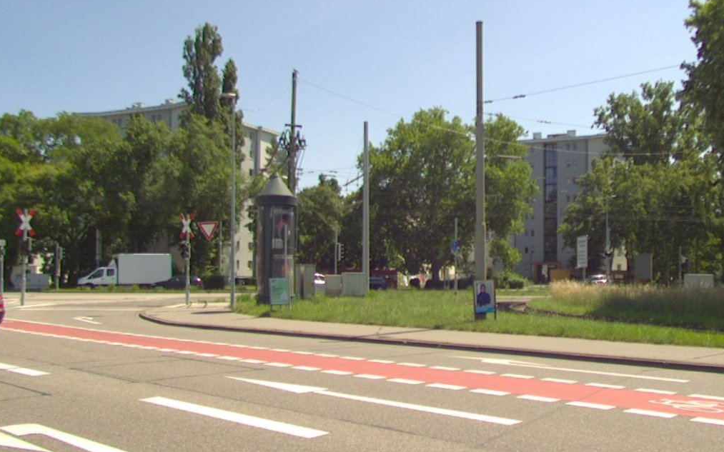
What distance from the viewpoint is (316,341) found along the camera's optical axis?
57.6 feet

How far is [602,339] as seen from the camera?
1528cm

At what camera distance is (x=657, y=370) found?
11.6 metres

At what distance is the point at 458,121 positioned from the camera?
75025 mm

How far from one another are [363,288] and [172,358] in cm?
2215

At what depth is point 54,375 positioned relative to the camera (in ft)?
34.5

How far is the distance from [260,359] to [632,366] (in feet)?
21.5

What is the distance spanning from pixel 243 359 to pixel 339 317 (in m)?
9.40

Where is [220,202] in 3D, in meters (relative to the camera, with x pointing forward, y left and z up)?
(67.47, 13.08, 2.08)

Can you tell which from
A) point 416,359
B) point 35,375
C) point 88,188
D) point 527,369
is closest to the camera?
point 35,375

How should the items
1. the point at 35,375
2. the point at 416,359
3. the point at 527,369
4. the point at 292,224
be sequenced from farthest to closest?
the point at 292,224 > the point at 416,359 > the point at 527,369 > the point at 35,375

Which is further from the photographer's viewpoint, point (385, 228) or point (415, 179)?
point (385, 228)

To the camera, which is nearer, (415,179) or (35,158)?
(415,179)

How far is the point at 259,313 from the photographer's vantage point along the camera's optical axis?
2557 cm

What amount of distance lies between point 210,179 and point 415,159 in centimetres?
2192

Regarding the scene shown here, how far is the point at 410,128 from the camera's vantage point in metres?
76.1

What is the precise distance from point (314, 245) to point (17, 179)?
29611 millimetres

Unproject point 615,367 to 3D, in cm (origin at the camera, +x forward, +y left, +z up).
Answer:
(1196, -438, -237)

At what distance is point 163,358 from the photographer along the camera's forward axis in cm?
1289

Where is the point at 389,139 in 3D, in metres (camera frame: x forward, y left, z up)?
(77.09, -3.03, 9.00)

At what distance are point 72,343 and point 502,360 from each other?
9.58 metres

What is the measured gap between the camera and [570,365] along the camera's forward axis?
1234cm

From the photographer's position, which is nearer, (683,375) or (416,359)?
(683,375)
